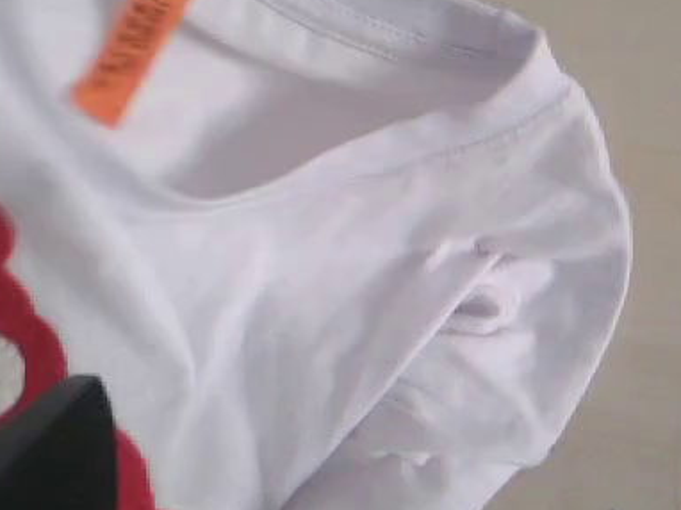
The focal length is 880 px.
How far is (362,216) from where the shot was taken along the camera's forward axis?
306 millimetres

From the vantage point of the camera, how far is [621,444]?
0.279 m

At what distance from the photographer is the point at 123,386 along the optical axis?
28.8 cm

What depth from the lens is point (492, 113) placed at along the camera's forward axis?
30.3 cm

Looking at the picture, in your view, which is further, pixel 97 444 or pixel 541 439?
pixel 541 439

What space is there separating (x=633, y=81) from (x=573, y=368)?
0.368 feet

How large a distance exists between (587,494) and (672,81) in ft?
0.496

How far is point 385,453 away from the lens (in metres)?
0.290

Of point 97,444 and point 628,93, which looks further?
point 628,93

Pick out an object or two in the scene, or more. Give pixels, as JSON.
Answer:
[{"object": "orange neck tag", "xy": [141, 27]}, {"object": "white T-shirt", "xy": [361, 250]}]

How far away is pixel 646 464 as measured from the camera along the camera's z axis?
276 millimetres

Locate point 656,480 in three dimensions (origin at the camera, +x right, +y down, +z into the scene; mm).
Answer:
(98, 70, 273)

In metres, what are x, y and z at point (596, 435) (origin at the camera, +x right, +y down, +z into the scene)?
(0.082, 0.058, 0.282)

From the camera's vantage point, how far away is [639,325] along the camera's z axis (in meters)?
0.290

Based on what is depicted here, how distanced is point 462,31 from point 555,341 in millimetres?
121

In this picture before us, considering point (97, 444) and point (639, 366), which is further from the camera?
point (639, 366)

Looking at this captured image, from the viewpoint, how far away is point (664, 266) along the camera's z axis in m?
0.294

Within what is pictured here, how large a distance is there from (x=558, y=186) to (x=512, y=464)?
0.095m
